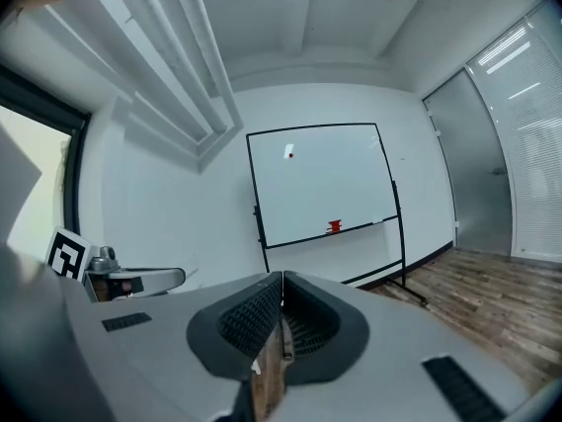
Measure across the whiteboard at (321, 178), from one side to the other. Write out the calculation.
True size: about 84.3 cm
Opposite edges: (312, 126), (330, 229)
Apparent size = sqrt((330 - 312)^2 + (229 - 126)^2) = 105 px
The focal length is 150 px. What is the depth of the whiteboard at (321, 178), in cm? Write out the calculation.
Distance from the camera = focal length * true size / apparent size = 150 * 84.3 / 105 = 120.4 cm
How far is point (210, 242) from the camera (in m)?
1.345
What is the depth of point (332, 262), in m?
1.400
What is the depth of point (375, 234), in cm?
144.5
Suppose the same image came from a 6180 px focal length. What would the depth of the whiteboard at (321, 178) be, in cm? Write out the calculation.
Distance from the camera = focal length * true size / apparent size = 6180 * 84.3 / 105 = 4961.7 cm
